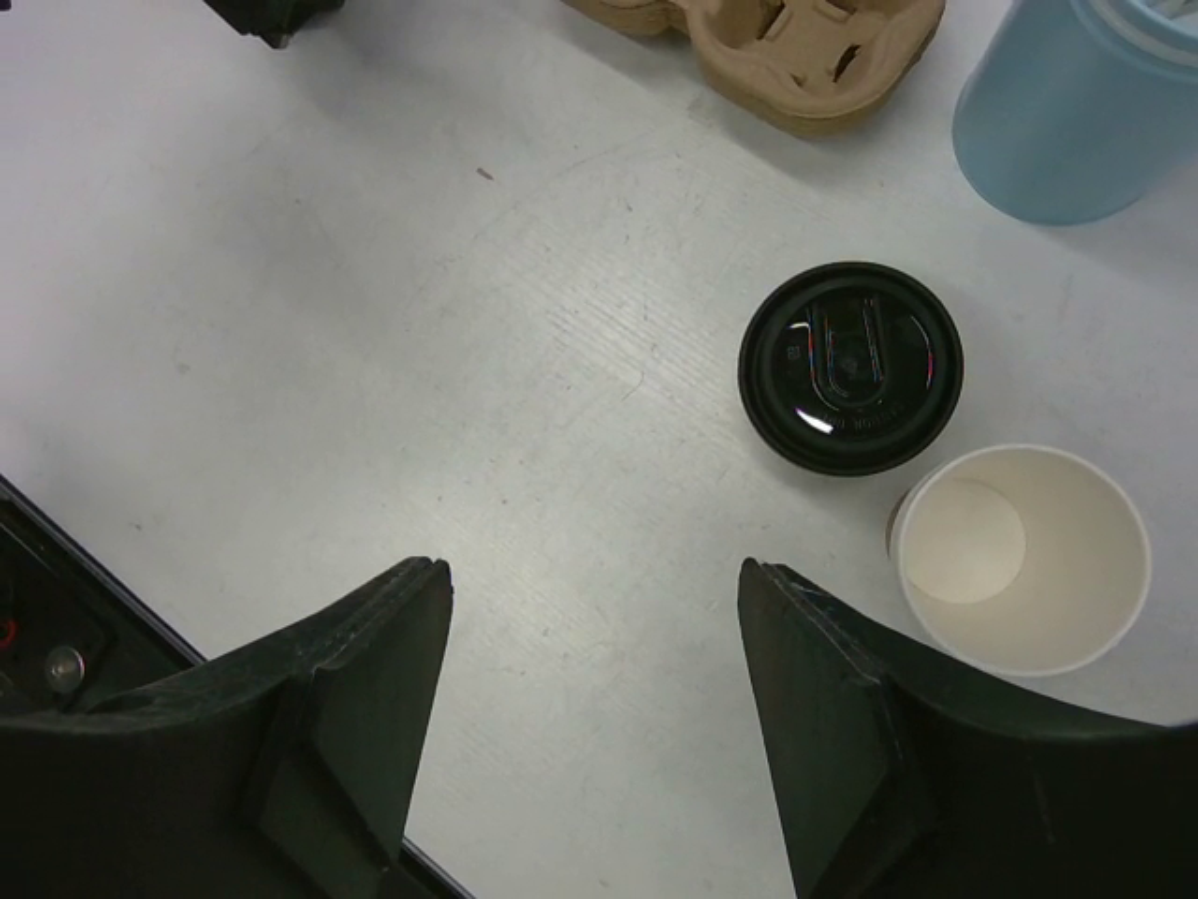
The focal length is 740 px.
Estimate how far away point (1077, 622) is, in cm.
28.4
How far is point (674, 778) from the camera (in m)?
0.40
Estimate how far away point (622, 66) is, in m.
0.42
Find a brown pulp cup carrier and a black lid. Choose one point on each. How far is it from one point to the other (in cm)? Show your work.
Brown pulp cup carrier: pixel (809, 66), depth ~ 37.4 cm
Black lid: pixel (850, 351), depth ~ 29.1 cm
Offset across the image ~ 15.7 cm
Depth offset = 37.4 - 29.1 = 8.3 cm
Total distance = sqrt(offset across the image**2 + depth offset**2) = sqrt(15.7**2 + 8.3**2) = 17.8 cm
